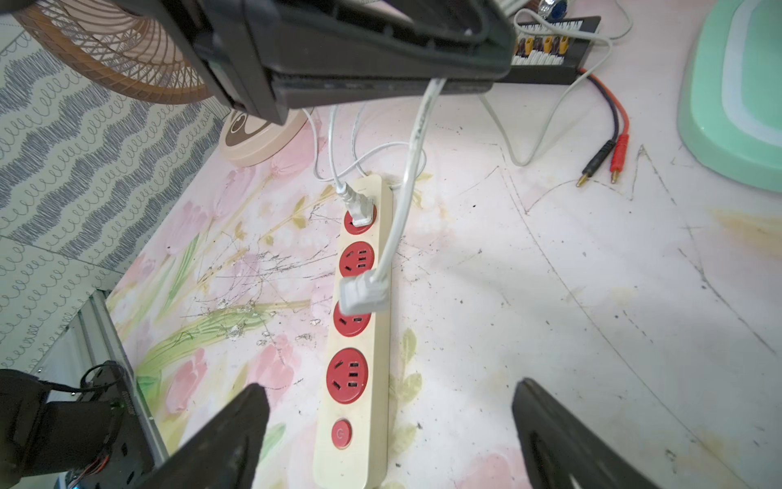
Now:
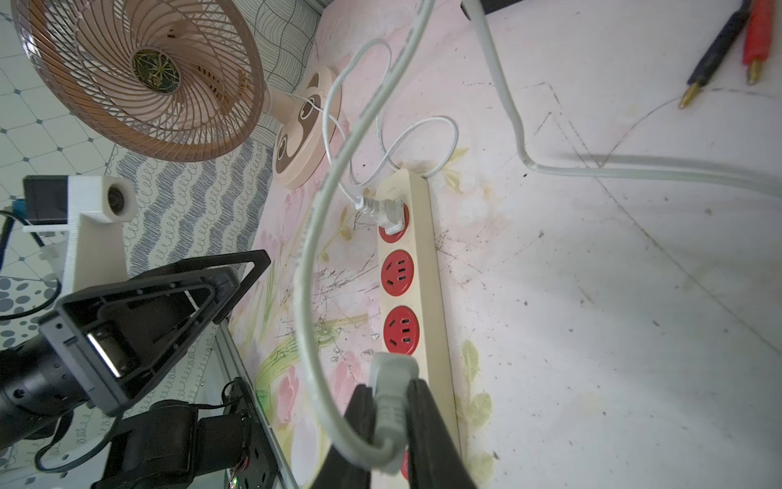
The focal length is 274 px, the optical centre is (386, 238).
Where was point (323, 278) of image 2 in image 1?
[262, 261]
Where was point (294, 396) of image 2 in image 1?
[197, 382]
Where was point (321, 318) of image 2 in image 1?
[252, 300]
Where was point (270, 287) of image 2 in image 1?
[185, 261]
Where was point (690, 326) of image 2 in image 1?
[567, 325]
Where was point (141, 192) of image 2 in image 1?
[32, 108]
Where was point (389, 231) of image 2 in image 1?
[356, 223]
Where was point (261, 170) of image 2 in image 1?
[202, 137]
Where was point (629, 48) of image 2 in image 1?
[552, 140]
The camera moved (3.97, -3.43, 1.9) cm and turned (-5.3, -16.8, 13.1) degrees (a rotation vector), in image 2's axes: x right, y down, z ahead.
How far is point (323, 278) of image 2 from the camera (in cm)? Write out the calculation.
Same point in image 1: (262, 261)
Lens distortion: small
With the camera's turn undone = (262, 261) rotated by (5.3, 16.8, -13.1) degrees = (354, 251)
Parallax in x = 354 - 323 = 31 px
Pixels from centre = 354 - 386 = -32 px
Depth = (focal length × move right - pixels from centre × move ahead) / parallax = (274 × 3.97 - (-32) × 1.9) / 31 = (1087.78 - (-60.8)) / 31 = 1148.58 / 31 = 37.1 cm
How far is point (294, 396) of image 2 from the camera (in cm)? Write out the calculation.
Same point in image 1: (197, 382)
Lens distortion: small, but non-square pixels can throw off triangulation
Depth ≈ 35.8 cm
